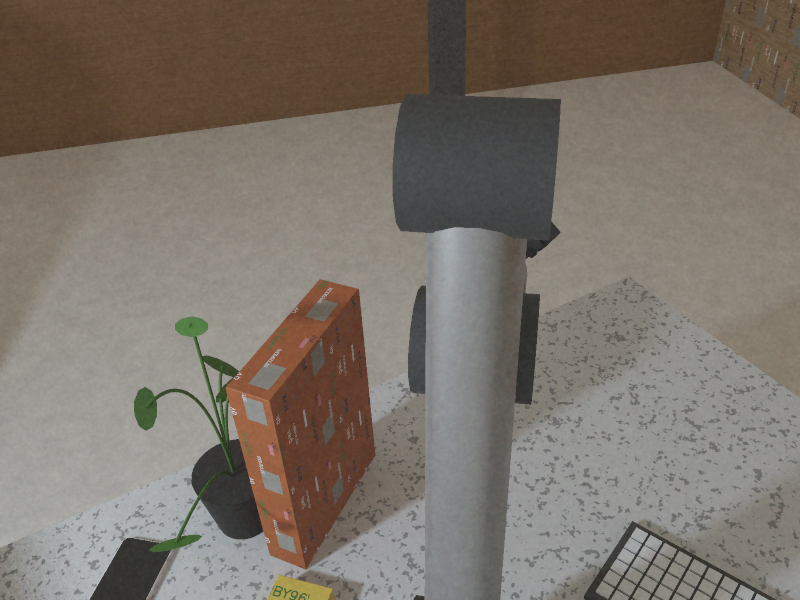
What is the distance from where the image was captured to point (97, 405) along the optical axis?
7.265 feet

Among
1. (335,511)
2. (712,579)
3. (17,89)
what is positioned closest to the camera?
(712,579)

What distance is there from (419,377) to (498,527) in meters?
0.145

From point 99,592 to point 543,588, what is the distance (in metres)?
0.552

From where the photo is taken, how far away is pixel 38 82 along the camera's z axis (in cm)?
334.2

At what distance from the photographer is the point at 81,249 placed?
2866 mm

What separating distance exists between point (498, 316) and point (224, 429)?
20.62 inches

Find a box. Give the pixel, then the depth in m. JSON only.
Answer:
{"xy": [306, 420], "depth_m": 0.865}

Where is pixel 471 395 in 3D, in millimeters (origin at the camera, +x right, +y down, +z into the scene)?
(52, 70, 552)

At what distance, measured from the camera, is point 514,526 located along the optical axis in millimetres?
1002

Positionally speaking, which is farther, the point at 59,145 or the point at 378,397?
the point at 59,145

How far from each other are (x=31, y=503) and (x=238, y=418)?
1427 millimetres

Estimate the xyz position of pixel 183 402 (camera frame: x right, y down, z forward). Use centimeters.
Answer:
(-63.2, 29.9, 220.8)

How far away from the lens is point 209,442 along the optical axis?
2083 millimetres

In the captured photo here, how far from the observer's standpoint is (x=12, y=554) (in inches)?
39.49

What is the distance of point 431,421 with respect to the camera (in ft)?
1.927

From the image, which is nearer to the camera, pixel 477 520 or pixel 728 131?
pixel 477 520

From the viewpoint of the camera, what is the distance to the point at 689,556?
0.938 metres
